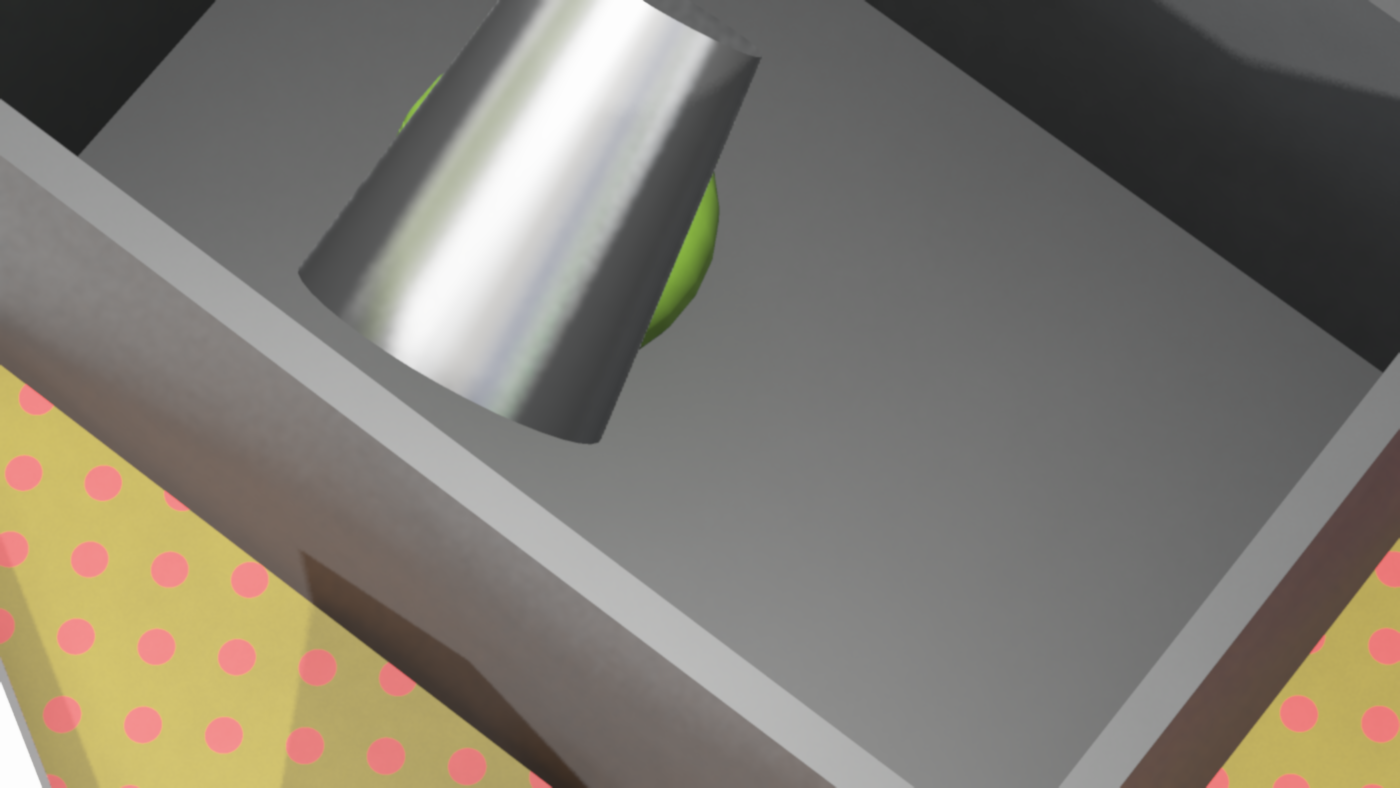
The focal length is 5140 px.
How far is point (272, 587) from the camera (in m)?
1.147
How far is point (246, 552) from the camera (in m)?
1.149
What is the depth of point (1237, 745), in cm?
113.3
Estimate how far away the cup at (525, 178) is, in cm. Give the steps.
Physical span ≈ 6.2 cm
Edge pixels: (403, 127), (682, 245)
Span in the image = √((682 − 403)² + (245 − 127)²) = 303 px
Distance = focal length × physical span ÷ span in the image = 5140 × 6.2 ÷ 303 = 105.2 cm
